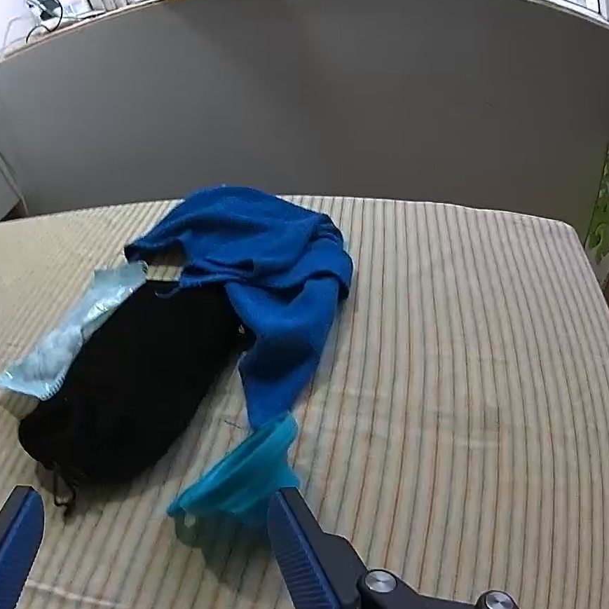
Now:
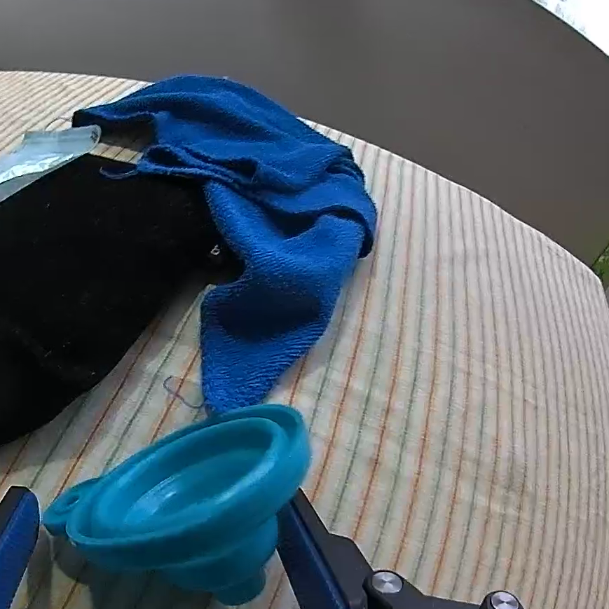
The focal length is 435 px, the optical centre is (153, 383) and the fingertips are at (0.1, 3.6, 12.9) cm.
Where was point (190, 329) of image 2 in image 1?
[235, 383]
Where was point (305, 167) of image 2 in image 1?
[291, 247]
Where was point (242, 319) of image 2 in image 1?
[264, 369]
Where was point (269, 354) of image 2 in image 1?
[286, 386]
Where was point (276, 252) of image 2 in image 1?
[277, 320]
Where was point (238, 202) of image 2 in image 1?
[248, 291]
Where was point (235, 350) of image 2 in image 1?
[264, 389]
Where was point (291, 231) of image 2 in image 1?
[287, 299]
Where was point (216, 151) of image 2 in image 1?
[228, 256]
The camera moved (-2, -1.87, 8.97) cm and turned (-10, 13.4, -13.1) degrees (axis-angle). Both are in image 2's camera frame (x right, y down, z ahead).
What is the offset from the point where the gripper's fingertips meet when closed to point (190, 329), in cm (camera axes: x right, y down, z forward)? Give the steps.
In image 1: (235, 383)
Lens distortion: small
Without the rotation = (235, 383) rotated by (10, -13.4, 13.1) degrees = (140, 314)
Shift in x = 140 - 190 = -50 px
Pixels from centre = 140 - 153 = -13 px
Depth = (focal length * move right - pixels from centre * move ahead) / shift = (435 * (-2) - (-13) * 8.97) / (-50) = (-870 - (-116.61)) / (-50) = -753.39 / (-50) = 15.1 cm
Right of the camera = (x - centre x) * depth / focal length = (190 - 153) * 15.1 / 435 = 1.3 cm
Down from the camera = (y - centre y) * depth / focal length = (329 - 383) * 15.1 / 435 = -1.9 cm
From the fingertips = (right, down, depth) - fingertips = (1.3, -1.9, 15.1) - (0.1, 3.6, 12.9) = (1.2, -5.5, 2.2) cm
Between the fingers? no
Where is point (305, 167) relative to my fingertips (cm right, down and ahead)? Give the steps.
In image 1: (291, 247)
Lens distortion: large, but it mostly cancels out here
Without the rotation = (291, 247) rotated by (10, -13.4, 13.1) degrees = (227, 193)
Shift in x = 227 - 305 = -78 px
Pixels from centre = 227 - 153 = 74 px
Depth = (focal length * move right - pixels from centre * move ahead) / shift = (435 * (-2) - 74 * 8.97) / (-78) = (-870 - 663.78) / (-78) = -1533.78 / (-78) = 19.7 cm
Right of the camera ~ 7.9 cm
Down from the camera ~ -11.3 cm
From the fingertips = (right, down, depth) - fingertips = (7.9, -11.3, 19.7) - (0.1, 3.6, 12.9) = (7.8, -14.9, 6.8) cm
Between the fingers? no
